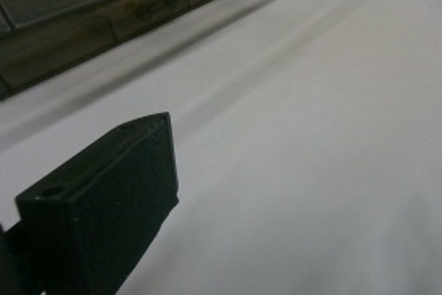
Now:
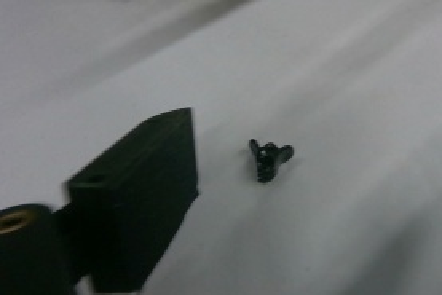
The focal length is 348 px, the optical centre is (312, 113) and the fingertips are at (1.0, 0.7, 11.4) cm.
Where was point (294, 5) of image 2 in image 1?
[152, 88]
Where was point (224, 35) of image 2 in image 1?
[88, 118]
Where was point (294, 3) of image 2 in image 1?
[152, 87]
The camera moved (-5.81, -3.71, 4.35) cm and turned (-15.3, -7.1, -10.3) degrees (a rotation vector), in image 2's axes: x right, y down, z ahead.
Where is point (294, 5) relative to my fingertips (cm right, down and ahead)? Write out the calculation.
Same point in image 1: (152, 88)
Lens distortion: small
Corrected for the turn = (152, 88) rotated by (15.3, 7.1, 10.3) degrees = (208, -31)
Shift in x = 208 − 294 = -86 px
Pixels from centre = 208 − 312 = -104 px
Depth = (focal length × move right − pixels from centre × move ahead) ÷ shift = (348 × (-5.81) − (-104) × 4.35) ÷ (-86) = (-2021.88 − (-452.4)) ÷ (-86) = -1569.48 ÷ (-86) = 18.2 cm
Right of the camera = (x − centre x) × depth ÷ focal length = (294 − 312) × 18.2 ÷ 348 = -0.9 cm
Down from the camera = (y − centre y) × depth ÷ focal length = (5 − 113) × 18.2 ÷ 348 = -5.6 cm
From the fingertips = (right, down, depth) − fingertips = (-0.9, -5.6, 18.2) − (1.0, 0.7, 11.4) = (-1.9, -6.3, 6.8) cm
If I closed now, would that point be between the fingertips? no
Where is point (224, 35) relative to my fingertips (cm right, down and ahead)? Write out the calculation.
Same point in image 1: (88, 118)
Lens distortion: small
Corrected for the turn = (88, 118) rotated by (15.3, 7.1, 10.3) degrees = (147, -10)
Shift in x = 147 − 224 = -77 px
Pixels from centre = 147 − 312 = -165 px
Depth = (focal length × move right − pixels from centre × move ahead) ÷ shift = (348 × (-5.81) − (-165) × 4.35) ÷ (-77) = (-2021.88 − (-717.75)) ÷ (-77) = -1304.13 ÷ (-77) = 16.9 cm
Right of the camera = (x − centre x) × depth ÷ focal length = (224 − 312) × 16.9 ÷ 348 = -4.3 cm
Down from the camera = (y − centre y) × depth ÷ focal length = (35 − 113) × 16.9 ÷ 348 = -3.8 cm
From the fingertips = (right, down, depth) − fingertips = (-4.3, -3.8, 16.9) − (1.0, 0.7, 11.4) = (-5.3, -4.5, 5.5) cm
If I closed now, would that point be between the fingertips? no
